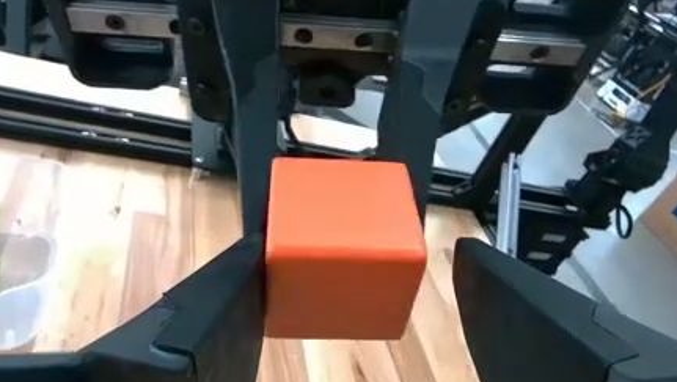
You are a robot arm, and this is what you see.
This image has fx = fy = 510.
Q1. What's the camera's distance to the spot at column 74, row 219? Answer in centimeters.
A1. Maybe 49.5 centimeters.

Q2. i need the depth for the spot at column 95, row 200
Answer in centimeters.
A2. I'd say 52.3 centimeters.

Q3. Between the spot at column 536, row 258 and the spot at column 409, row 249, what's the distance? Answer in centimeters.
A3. It comes to 84.1 centimeters.

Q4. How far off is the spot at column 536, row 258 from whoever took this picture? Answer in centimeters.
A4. Around 87.5 centimeters.

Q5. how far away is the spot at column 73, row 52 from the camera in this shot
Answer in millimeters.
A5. 185 millimeters or so.

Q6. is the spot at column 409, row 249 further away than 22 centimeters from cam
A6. no

